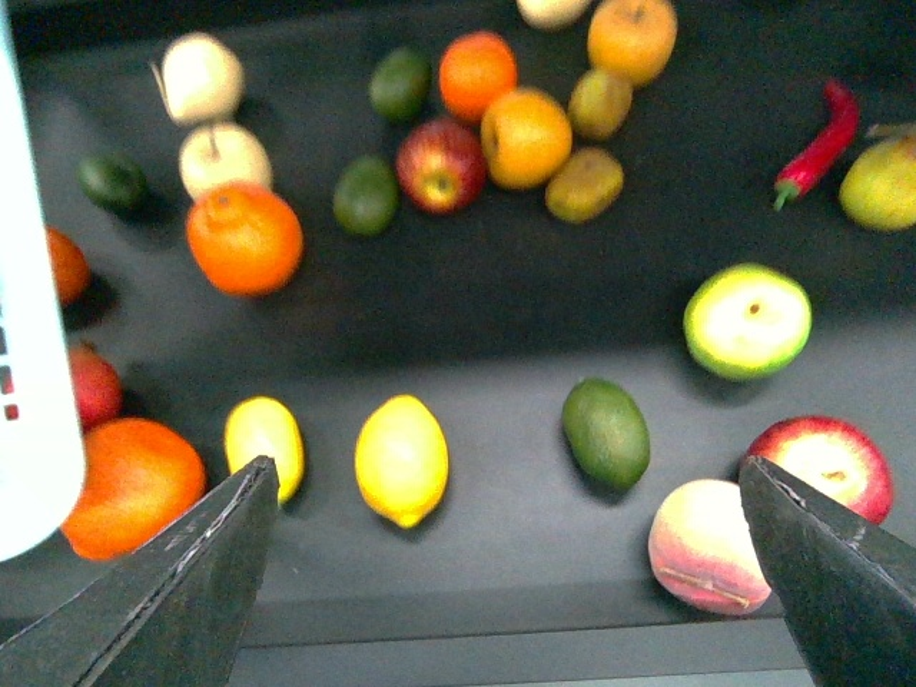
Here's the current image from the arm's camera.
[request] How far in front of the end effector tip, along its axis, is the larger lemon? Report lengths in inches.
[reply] 8.8
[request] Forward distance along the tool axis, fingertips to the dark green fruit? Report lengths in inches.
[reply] 9.4
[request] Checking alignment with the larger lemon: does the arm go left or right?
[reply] left
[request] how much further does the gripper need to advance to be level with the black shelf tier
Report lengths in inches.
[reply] 14.0
